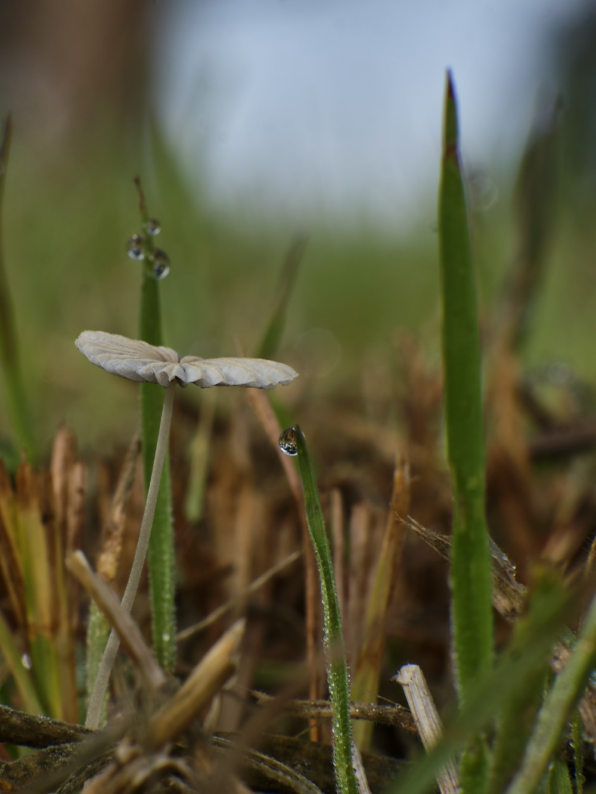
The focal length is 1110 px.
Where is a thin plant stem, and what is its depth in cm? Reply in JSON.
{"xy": [150, 435], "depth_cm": 11.6}
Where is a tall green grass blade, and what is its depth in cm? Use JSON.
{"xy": [462, 421], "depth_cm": 9.3}
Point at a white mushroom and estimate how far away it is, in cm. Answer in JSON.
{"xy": [164, 376], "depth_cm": 9.1}
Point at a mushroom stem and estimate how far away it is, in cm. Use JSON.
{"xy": [137, 563], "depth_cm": 9.8}
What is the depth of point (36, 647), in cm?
11.9
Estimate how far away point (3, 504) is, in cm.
12.0
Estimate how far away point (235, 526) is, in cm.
16.6
